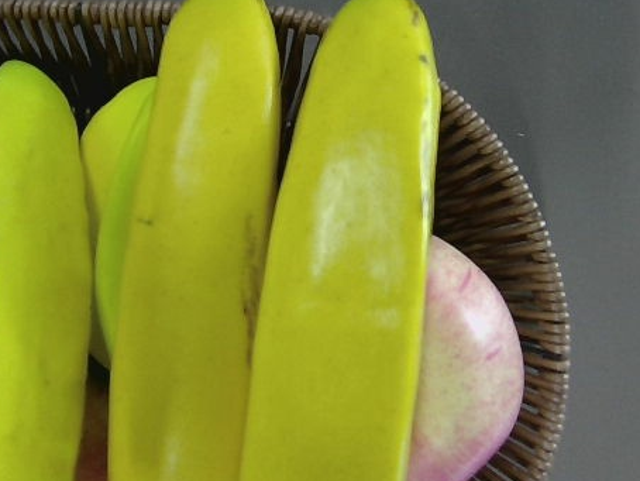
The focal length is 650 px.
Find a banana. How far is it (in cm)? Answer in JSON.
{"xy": [340, 316], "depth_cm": 14.6}
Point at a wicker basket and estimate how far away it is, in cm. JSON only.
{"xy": [93, 45], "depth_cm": 23.2}
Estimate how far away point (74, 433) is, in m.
0.171
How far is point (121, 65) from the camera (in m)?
0.239
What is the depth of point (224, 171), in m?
0.164
